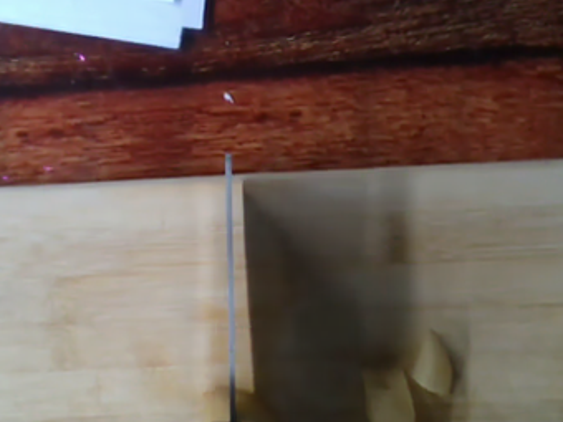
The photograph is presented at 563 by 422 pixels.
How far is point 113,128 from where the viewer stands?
0.32 metres

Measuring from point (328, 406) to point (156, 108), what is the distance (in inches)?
5.77

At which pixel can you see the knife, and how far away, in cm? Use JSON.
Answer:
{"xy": [229, 288], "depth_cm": 30.2}

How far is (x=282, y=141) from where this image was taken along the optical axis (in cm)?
32.4

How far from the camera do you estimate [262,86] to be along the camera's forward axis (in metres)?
0.32

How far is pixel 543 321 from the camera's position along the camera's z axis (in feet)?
1.02

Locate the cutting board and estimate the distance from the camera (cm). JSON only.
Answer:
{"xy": [43, 306], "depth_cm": 30.9}

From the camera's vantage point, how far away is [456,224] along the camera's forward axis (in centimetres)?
30.9

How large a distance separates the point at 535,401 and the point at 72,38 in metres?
0.25

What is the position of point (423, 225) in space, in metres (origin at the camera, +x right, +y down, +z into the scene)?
(0.058, 0.006, 0.309)

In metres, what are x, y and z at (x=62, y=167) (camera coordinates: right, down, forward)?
(-0.096, -0.019, 0.324)

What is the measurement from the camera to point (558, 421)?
0.31 meters

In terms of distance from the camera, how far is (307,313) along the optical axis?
1.018 feet

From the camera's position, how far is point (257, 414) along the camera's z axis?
0.31 m

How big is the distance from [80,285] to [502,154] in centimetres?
18.7

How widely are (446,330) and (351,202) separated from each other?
0.215 feet
